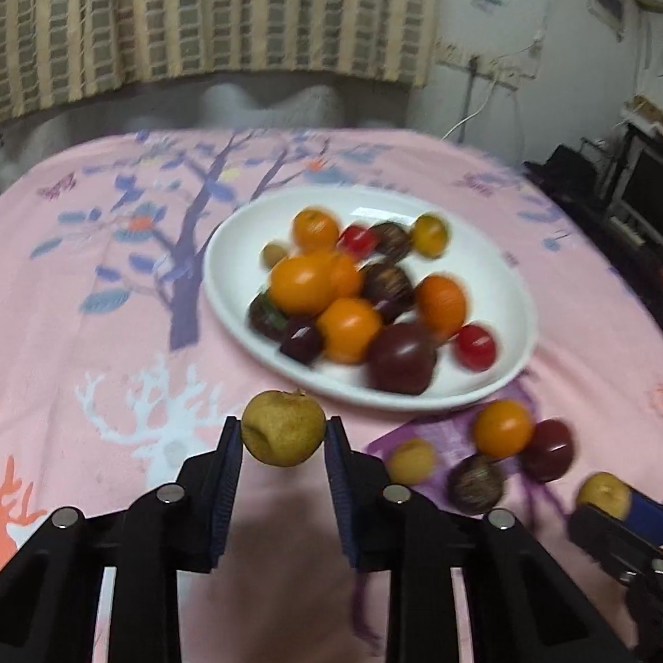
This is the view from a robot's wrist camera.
The span of the small yellow-brown fruit at pixel (283, 429) from edge to edge is three centimetres.
Comparing the white plate with the pink tablecloth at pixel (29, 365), the object at greater depth is the white plate.
The camera is separated from the dark brown fruit at pixel (478, 484) by sixteen centimetres.
Between the pink tablecloth and the small yellow-brown fruit at pixel (283, 429), the distance is twenty-one centimetres.
